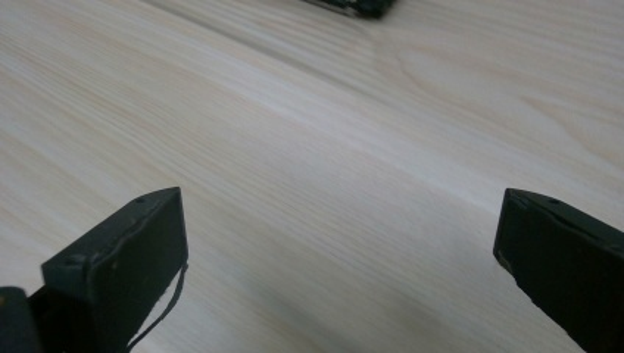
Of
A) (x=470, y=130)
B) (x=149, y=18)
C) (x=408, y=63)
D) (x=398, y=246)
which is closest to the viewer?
(x=398, y=246)

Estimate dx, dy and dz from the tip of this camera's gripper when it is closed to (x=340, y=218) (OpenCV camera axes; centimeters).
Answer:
(0.4, 1.2, 2.5)

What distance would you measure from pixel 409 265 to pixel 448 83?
99 millimetres

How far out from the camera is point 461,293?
123mm

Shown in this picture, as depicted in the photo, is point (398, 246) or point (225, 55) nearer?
point (398, 246)

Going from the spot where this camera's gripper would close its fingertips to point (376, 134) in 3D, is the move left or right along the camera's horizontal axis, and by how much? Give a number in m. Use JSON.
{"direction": "right", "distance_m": 0.023}

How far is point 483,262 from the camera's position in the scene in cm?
12.8

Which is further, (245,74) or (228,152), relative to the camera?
(245,74)

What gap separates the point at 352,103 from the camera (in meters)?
0.165

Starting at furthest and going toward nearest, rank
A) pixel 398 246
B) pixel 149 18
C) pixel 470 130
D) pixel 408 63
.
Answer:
pixel 149 18 > pixel 408 63 > pixel 470 130 > pixel 398 246

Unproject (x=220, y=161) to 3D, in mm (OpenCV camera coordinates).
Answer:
(-44, -7, 154)

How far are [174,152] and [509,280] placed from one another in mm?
158

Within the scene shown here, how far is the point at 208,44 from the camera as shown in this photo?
0.191 m

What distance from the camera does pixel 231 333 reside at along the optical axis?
0.120 metres

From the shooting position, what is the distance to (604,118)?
0.504ft

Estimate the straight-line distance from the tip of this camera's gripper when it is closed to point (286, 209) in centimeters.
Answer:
3.6

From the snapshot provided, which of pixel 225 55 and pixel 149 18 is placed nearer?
pixel 225 55

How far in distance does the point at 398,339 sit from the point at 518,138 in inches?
4.23

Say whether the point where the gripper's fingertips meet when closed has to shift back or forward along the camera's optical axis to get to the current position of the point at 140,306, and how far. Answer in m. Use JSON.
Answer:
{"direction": "back", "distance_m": 0.047}

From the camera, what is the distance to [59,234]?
0.464 feet

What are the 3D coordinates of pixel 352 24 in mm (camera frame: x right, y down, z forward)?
(25, -92, 193)

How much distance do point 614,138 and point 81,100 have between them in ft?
0.892

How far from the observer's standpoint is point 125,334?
0.201ft

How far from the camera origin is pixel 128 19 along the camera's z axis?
0.680 feet

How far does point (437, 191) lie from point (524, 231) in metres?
0.065

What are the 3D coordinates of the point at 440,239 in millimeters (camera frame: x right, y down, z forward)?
(54, 26, 133)

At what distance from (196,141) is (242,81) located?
0.142ft
